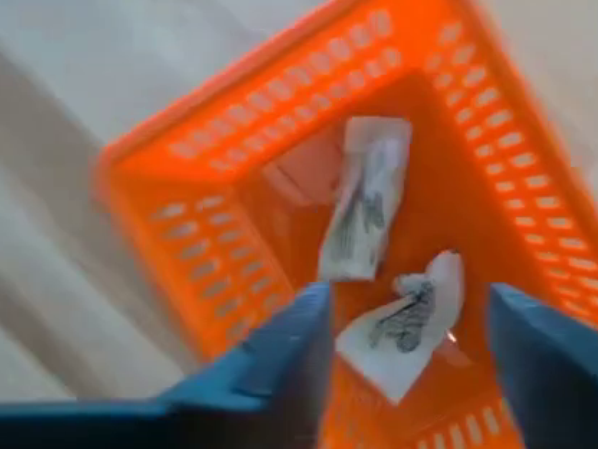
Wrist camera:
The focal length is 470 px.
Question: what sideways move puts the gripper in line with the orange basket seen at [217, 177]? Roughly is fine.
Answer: Left by 7 cm.

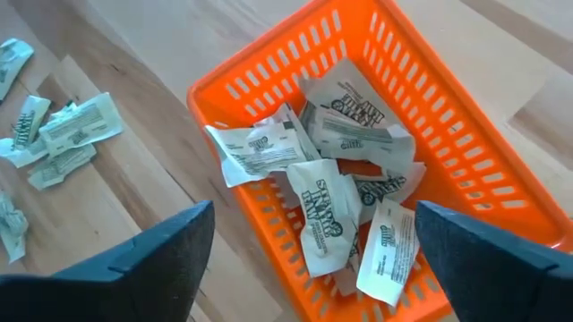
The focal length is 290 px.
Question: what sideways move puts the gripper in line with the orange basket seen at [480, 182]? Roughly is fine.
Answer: Right by 8 cm.

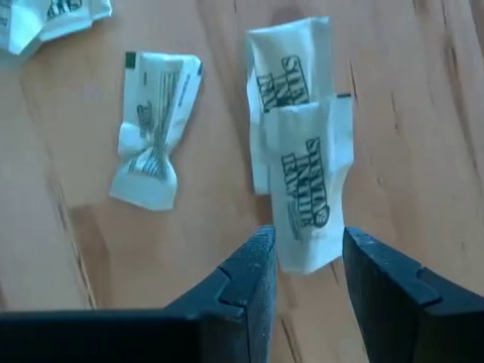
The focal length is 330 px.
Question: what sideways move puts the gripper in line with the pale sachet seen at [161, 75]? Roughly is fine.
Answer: Left by 6 cm.

